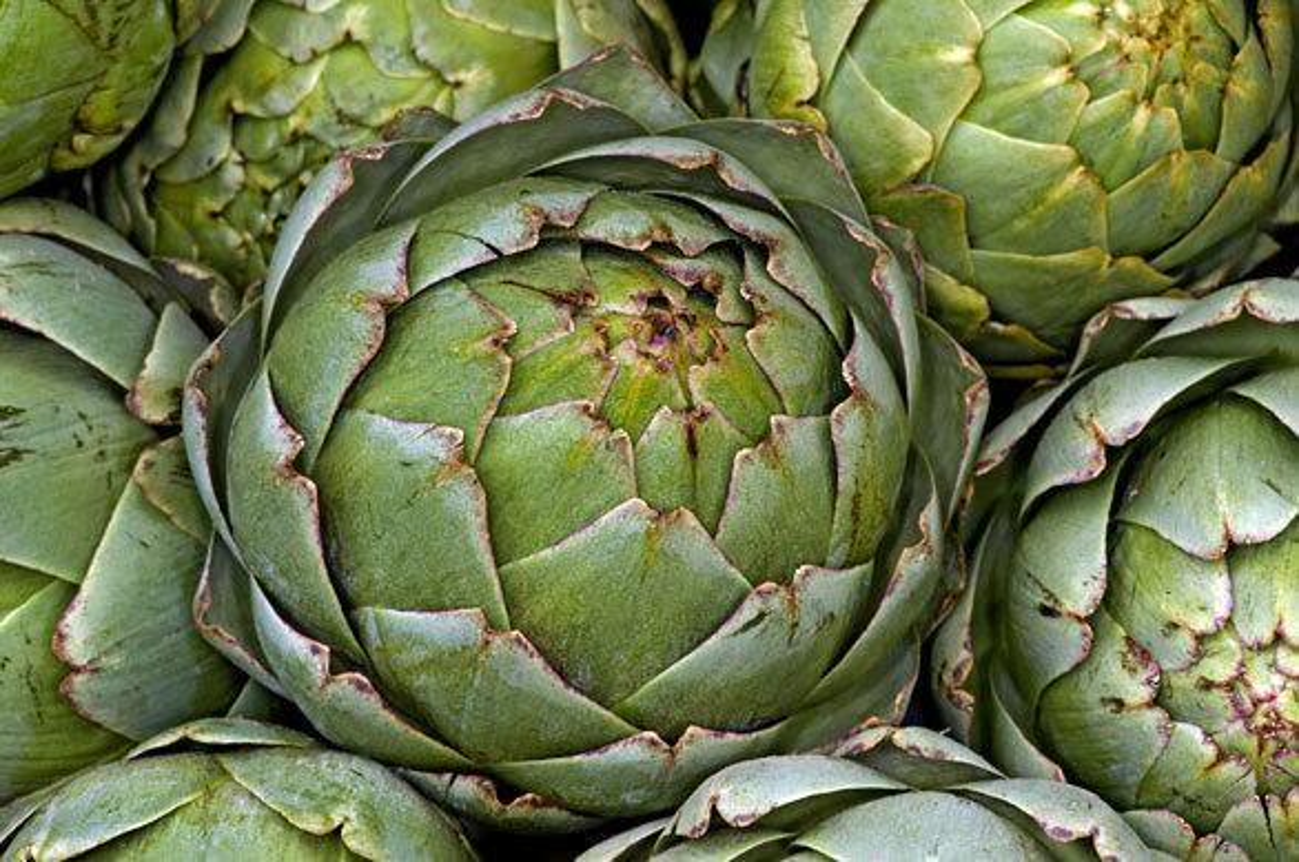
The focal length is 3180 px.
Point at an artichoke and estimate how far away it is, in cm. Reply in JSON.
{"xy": [584, 455], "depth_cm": 42.0}
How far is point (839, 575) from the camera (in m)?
0.432
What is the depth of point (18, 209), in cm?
47.6
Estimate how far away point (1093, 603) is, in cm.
45.1
